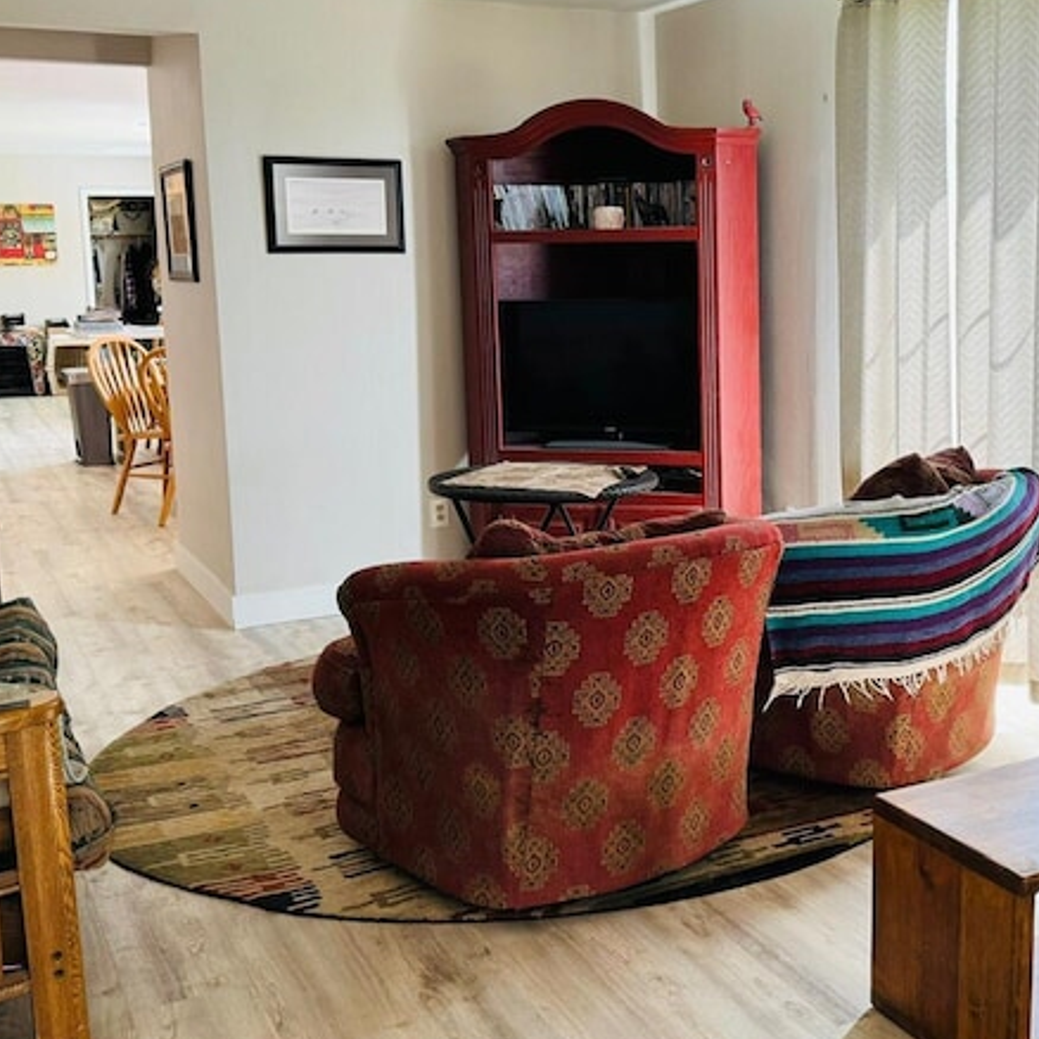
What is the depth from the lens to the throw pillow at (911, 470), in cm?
299.8
